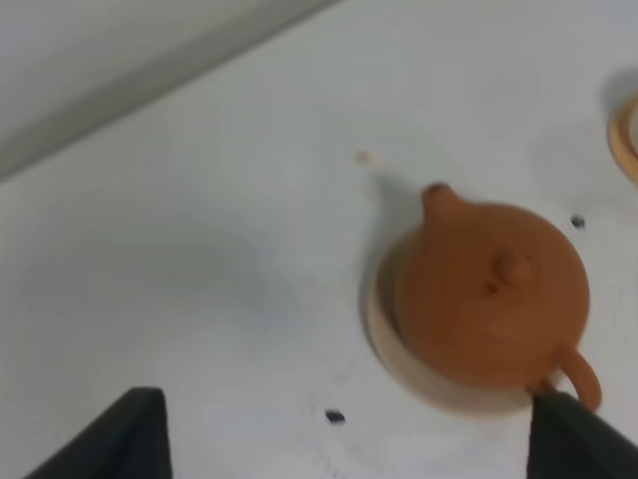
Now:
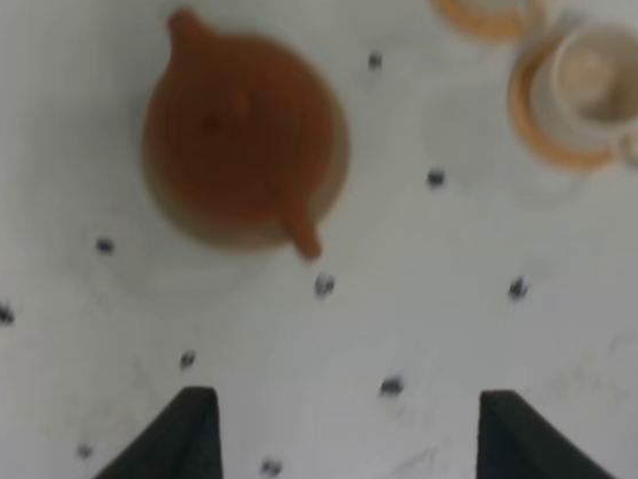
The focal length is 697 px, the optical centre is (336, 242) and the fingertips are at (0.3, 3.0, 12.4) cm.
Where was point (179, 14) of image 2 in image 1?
[435, 186]
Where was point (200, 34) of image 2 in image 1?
[459, 202]
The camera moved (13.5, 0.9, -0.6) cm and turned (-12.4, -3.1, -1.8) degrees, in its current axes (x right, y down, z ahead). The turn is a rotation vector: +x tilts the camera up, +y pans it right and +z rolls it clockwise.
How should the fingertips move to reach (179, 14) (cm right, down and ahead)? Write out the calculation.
Same point in image 1: (435, 186)
Lens distortion: small
Without the rotation = (435, 186) rotated by (12.4, 3.1, 1.8) degrees = (483, 32)
Disparity in x = 483 - 179 = 304 px
Pixels from centre = 483 - 336 = 147 px
Depth = (focal length · move right - pixels from centre · move ahead) / disparity = (697 · 13.5 - 147 · (-0.6)) / 304 = (9409.5 - (-88.2)) / 304 = 9497.7 / 304 = 31.2 cm
Right of the camera = (x - centre x) · depth / focal length = (179 - 336) · 31.2 / 697 = -7.0 cm
Down from the camera = (y - centre y) · depth / focal length = (14 - 242) · 31.2 / 697 = -10.2 cm
Offset = (right, down, depth) - fingertips = (-7.0, -10.2, 31.2) - (0.3, 3.0, 12.4) = (-7.3, -13.2, 18.8) cm
Between the fingers? no
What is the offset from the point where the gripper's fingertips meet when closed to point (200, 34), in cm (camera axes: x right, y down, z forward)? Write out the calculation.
Same point in image 1: (459, 202)
Lens distortion: small
Without the rotation = (459, 202) rotated by (12.4, 3.1, 1.8) degrees = (507, 50)
Disparity in x = 507 - 200 = 307 px
Pixels from centre = 507 - 336 = 171 px
Depth = (focal length · move right - pixels from centre · move ahead) / disparity = (697 · 13.5 - 171 · (-0.6)) / 307 = (9409.5 - (-102.6)) / 307 = 9512.1 / 307 = 31.0 cm
Right of the camera = (x - centre x) · depth / focal length = (200 - 336) · 31.0 / 697 = -6.0 cm
Down from the camera = (y - centre y) · depth / focal length = (34 - 242) · 31.0 / 697 = -9.3 cm
Offset = (right, down, depth) - fingertips = (-6.0, -9.3, 31.0) - (0.3, 3.0, 12.4) = (-6.3, -12.3, 18.6) cm
Between the fingers? no
